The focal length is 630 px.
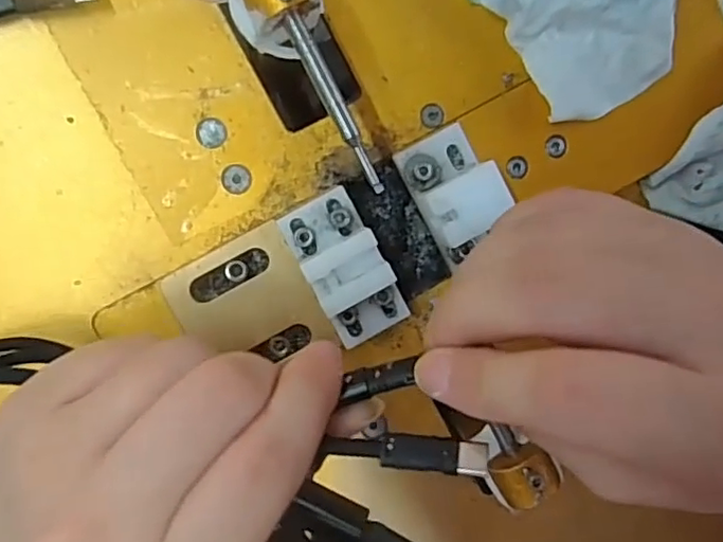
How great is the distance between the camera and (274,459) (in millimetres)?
140

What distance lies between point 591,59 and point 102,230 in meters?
0.178

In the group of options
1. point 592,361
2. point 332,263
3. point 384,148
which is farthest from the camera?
point 384,148

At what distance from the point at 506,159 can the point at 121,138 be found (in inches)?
5.24

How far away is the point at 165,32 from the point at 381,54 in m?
0.074

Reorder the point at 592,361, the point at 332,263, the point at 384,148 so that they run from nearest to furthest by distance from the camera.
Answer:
the point at 592,361
the point at 332,263
the point at 384,148

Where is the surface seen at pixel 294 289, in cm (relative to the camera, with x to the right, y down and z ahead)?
(-2.3, 0.6, 21.9)

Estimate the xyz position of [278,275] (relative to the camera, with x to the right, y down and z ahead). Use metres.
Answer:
(-0.028, 0.001, 0.218)

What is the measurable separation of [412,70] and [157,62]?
0.089 meters

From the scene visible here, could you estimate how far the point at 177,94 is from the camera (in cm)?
21.6

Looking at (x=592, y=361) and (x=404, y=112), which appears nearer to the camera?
(x=592, y=361)

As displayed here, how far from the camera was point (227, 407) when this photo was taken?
14.2 centimetres

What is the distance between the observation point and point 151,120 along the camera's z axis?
0.711 ft

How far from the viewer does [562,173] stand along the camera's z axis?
223mm

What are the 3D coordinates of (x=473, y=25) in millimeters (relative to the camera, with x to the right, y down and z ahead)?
(41, -89, 227)

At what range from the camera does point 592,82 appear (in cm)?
21.8

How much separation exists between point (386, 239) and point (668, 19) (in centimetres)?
12.0

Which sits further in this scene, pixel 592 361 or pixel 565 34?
pixel 565 34

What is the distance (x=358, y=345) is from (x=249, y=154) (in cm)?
7.7

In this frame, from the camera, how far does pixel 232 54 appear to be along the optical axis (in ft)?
0.711

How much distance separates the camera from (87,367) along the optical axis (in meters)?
0.155

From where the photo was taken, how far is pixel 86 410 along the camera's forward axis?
145 mm
